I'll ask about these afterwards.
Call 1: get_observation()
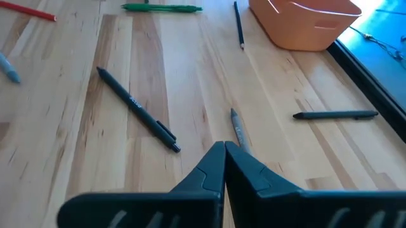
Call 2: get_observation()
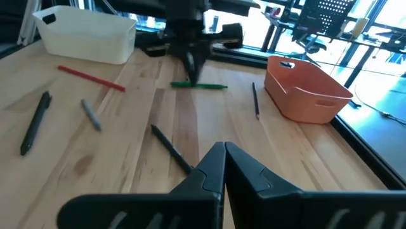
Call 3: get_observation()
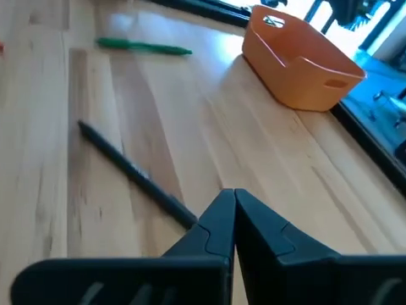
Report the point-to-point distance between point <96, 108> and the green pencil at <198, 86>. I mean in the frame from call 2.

approx. 0.225 m

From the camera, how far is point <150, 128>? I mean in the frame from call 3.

approx. 0.276 m

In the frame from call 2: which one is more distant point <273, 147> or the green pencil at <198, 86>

the green pencil at <198, 86>

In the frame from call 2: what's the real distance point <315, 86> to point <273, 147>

approx. 0.274 m

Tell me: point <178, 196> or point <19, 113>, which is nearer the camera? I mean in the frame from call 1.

point <178, 196>

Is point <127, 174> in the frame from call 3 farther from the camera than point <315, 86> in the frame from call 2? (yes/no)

no

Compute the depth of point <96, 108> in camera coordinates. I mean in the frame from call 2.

approx. 0.354 m

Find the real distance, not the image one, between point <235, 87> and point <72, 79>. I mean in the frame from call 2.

approx. 0.362 m

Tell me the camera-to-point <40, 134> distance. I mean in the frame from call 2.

approx. 0.284 m

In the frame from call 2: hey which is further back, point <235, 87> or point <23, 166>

point <235, 87>

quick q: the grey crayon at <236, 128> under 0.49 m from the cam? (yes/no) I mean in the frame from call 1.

yes

